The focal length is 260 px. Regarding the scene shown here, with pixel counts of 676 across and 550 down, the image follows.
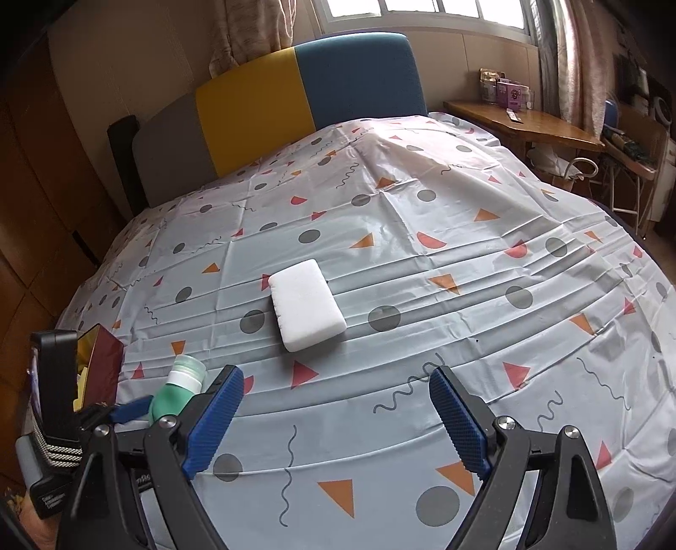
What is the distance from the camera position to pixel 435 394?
0.105 meters

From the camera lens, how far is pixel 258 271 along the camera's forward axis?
32.3 cm

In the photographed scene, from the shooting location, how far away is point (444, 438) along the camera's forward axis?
157 mm

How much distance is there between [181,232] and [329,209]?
1.111ft

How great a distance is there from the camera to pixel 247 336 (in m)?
0.258

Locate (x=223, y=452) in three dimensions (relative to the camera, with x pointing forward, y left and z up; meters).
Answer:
(0.180, 0.097, -0.136)

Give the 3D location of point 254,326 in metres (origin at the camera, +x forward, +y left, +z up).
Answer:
(0.266, 0.086, -0.034)

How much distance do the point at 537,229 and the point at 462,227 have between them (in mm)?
106

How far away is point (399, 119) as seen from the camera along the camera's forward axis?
21.32 inches

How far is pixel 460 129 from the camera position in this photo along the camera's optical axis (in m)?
0.560

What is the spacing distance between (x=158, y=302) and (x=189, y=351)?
0.140 meters

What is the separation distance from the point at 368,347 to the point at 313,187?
0.335m

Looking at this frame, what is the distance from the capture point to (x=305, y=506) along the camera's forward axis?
0.142 meters

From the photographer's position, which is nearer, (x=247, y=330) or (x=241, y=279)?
(x=247, y=330)

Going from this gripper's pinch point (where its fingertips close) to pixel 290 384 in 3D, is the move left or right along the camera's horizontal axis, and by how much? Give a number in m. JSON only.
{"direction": "left", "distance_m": 0.041}

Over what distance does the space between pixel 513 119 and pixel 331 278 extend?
0.848 meters

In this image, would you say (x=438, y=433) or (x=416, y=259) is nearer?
(x=438, y=433)

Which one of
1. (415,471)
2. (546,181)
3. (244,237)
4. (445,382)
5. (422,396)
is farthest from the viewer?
(546,181)

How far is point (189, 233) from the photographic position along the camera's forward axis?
473 mm

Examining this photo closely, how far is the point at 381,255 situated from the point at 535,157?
813 mm

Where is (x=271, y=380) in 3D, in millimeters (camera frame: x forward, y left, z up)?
(220, 58, -77)

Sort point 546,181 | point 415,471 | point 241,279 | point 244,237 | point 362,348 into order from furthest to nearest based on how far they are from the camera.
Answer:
1. point 546,181
2. point 244,237
3. point 241,279
4. point 362,348
5. point 415,471

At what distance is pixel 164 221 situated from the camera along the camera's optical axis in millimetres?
520

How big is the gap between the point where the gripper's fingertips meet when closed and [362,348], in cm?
9.7

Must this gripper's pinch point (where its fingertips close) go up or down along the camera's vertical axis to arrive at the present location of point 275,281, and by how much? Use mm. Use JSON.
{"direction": "up", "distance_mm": 51}

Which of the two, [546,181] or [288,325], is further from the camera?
[546,181]

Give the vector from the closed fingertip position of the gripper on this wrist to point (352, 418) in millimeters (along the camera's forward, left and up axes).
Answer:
(56, -11, -59)
